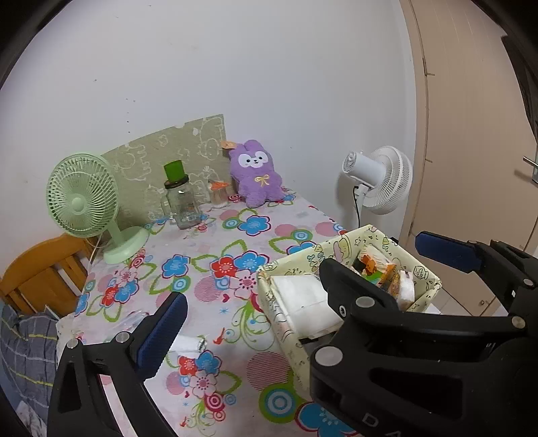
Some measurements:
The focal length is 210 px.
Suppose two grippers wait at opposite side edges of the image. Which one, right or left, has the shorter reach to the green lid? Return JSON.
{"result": "left"}
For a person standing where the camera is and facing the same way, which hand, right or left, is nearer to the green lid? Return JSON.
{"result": "left"}
